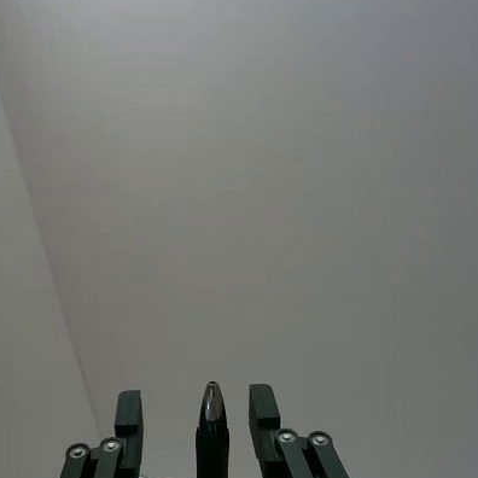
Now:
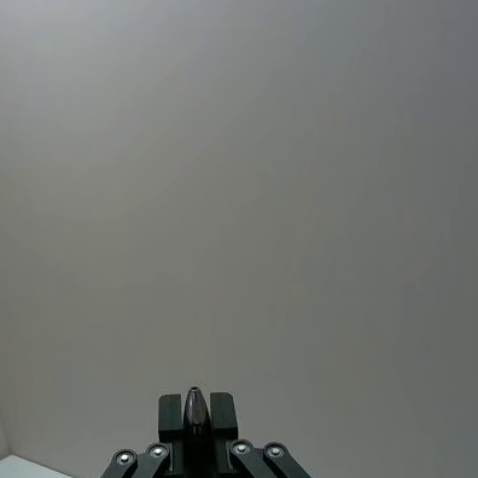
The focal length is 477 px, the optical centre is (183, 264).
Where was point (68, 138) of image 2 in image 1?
[161, 116]
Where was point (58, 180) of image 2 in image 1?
[151, 165]
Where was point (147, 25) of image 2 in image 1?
out of view
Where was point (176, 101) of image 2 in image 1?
[298, 50]
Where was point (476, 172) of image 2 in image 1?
out of view
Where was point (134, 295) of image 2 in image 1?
[248, 289]
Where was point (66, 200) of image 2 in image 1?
[162, 187]
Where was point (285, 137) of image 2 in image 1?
[461, 70]
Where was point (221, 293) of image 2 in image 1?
[365, 282]
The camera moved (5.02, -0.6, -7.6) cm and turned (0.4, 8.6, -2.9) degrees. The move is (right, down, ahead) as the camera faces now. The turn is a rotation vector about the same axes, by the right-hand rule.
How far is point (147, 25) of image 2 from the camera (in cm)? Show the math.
Same point in image 1: out of view, so can't triangulate
Estimated depth ~ 47.5 cm
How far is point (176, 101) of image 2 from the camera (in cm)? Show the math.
Same point in image 1: (298, 50)
Lens distortion: small
With the camera's turn undone = (298, 50) rotated by (-0.4, -8.6, 2.9) degrees = (234, 64)
Shift in x = 234 - 176 = 58 px
Pixels from centre = 234 - 183 = 51 px
Depth = (focal length * move right - pixels from centre * move ahead) / shift = (477 * 5.02 - 51 * (-7.6)) / 58 = (2394.54 - (-387.6)) / 58 = 2782.14 / 58 = 48.0 cm
